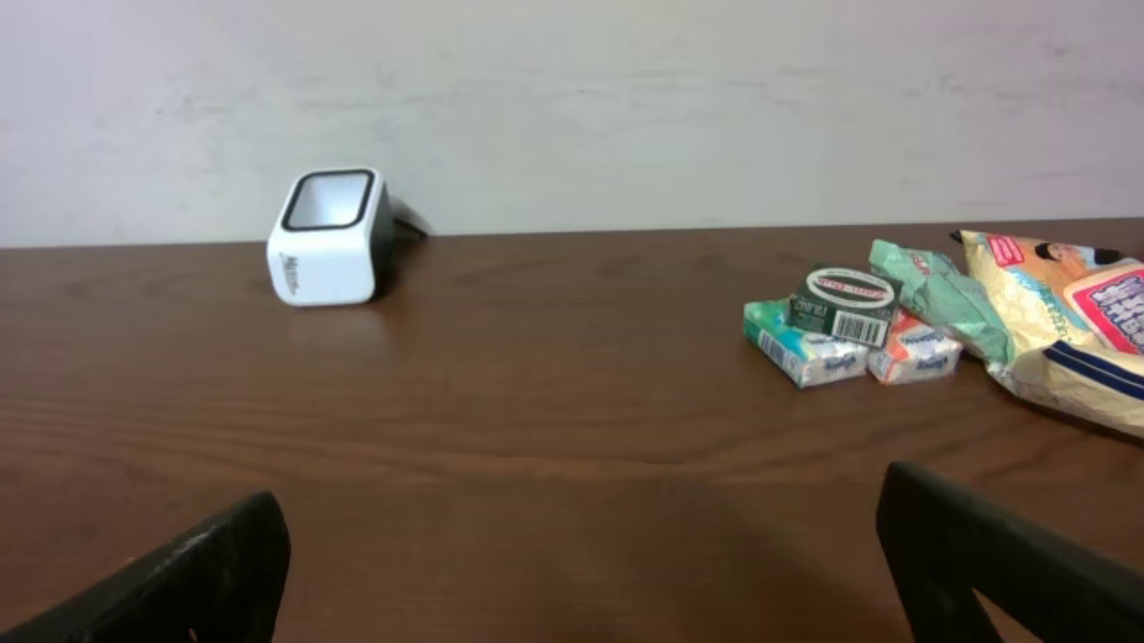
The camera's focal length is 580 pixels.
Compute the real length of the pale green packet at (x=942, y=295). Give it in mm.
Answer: about 115 mm
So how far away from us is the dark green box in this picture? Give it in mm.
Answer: about 374 mm
